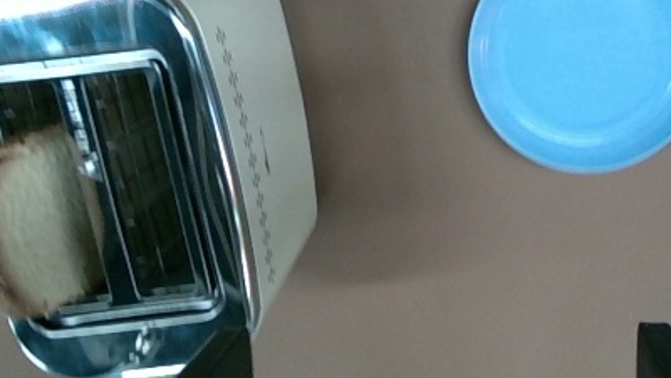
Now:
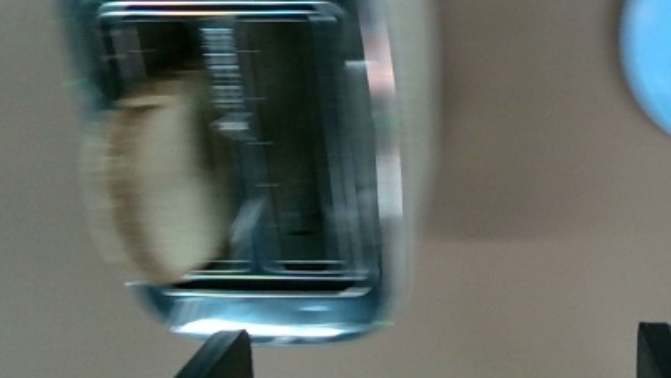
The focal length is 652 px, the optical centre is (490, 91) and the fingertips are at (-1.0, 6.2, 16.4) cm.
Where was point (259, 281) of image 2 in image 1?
[124, 313]
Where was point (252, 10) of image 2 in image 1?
[98, 67]
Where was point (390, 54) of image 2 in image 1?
[218, 92]
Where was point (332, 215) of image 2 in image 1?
[185, 243]
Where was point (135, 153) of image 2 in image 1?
out of view
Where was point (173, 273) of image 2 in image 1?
[36, 304]
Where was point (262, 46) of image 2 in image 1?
[113, 98]
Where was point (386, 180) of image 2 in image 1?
[227, 204]
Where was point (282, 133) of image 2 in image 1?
[142, 176]
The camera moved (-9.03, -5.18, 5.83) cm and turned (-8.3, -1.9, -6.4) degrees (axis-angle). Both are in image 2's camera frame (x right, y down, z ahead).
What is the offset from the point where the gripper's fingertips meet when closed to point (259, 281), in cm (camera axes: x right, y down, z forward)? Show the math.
Match in image 1: (124, 313)
Lens distortion: small
Without the rotation = (124, 313) rotated by (8.3, 1.9, 6.4) degrees = (147, 171)
Disparity in x = 147 - 259 = -112 px
Pixels from centre = 147 - 490 = -343 px
Depth = (focal length * move right - pixels from centre * move ahead) / disparity = (652 * (-9.03) - (-343) * 5.83) / (-112) = (-5887.56 - (-1999.69)) / (-112) = -3887.87 / (-112) = 34.7 cm
Right of the camera = (x - centre x) * depth / focal length = (259 - 490) * 34.7 / 652 = -12.3 cm
Down from the camera = (y - centre y) * depth / focal length = (281 - 91) * 34.7 / 652 = 10.1 cm
Offset = (right, down, depth) - fingertips = (-12.3, 10.1, 34.7) - (-1.0, 6.2, 16.4) = (-11.3, 3.9, 18.3) cm
Between the fingers? no
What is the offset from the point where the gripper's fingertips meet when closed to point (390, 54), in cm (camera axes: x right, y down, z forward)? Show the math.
Match in image 1: (218, 92)
Lens distortion: small
Without the rotation = (218, 92) rotated by (8.3, 1.9, 6.4) degrees = (246, -32)
Disparity in x = 246 - 390 = -144 px
Pixels from centre = 246 - 490 = -244 px
Depth = (focal length * move right - pixels from centre * move ahead) / disparity = (652 * (-9.03) - (-244) * 5.83) / (-144) = (-5887.56 - (-1422.52)) / (-144) = -4465.04 / (-144) = 31.0 cm
Right of the camera = (x - centre x) * depth / focal length = (390 - 490) * 31.0 / 652 = -4.8 cm
Down from the camera = (y - centre y) * depth / focal length = (54 - 91) * 31.0 / 652 = -1.8 cm
Offset = (right, down, depth) - fingertips = (-4.8, -1.8, 31.0) - (-1.0, 6.2, 16.4) = (-3.8, -8.0, 14.6) cm
Between the fingers? no
